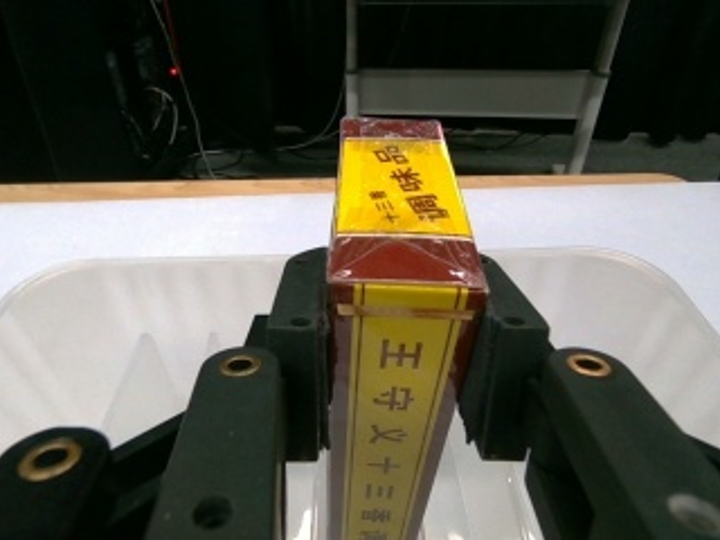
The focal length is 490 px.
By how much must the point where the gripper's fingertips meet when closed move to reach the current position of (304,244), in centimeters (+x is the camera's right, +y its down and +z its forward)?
(-4.4, -2.5, 23.6)

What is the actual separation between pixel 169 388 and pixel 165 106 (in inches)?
69.75

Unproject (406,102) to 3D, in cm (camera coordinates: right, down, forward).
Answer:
(15.6, -57.0, 166.7)

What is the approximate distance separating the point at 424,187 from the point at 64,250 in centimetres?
33.7

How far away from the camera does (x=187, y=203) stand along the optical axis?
1.295 ft

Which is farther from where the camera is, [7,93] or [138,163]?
[138,163]

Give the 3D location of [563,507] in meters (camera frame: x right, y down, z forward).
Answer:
(0.028, 0.033, 0.068)

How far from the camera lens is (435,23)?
161.4 cm

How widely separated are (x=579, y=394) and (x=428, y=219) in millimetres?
39

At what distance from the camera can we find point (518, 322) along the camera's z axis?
0.08 meters

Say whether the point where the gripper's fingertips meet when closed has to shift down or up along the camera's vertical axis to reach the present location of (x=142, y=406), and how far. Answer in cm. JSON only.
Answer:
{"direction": "down", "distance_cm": 4.6}

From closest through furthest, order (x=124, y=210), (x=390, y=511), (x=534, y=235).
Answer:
(x=390, y=511), (x=534, y=235), (x=124, y=210)

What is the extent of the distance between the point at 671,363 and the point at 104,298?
20.7 cm

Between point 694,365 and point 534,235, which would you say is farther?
point 534,235

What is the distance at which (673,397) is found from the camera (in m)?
0.17

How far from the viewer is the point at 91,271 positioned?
0.18 meters

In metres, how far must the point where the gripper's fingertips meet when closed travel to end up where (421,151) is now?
0.04

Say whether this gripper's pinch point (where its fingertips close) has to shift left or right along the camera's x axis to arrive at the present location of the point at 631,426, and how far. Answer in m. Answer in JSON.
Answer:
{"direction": "right", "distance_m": 0.028}

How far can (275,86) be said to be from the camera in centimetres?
179.8

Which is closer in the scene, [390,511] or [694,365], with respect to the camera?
[390,511]

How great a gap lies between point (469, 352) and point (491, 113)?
1738 mm

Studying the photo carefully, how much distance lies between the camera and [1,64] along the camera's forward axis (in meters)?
1.05

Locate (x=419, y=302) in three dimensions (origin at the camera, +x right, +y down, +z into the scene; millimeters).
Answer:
(10, 5, 79)

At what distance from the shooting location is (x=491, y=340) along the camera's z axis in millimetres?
79

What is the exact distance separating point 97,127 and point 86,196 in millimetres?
1054

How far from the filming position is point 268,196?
1.319 feet

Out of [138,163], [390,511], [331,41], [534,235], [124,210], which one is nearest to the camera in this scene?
[390,511]
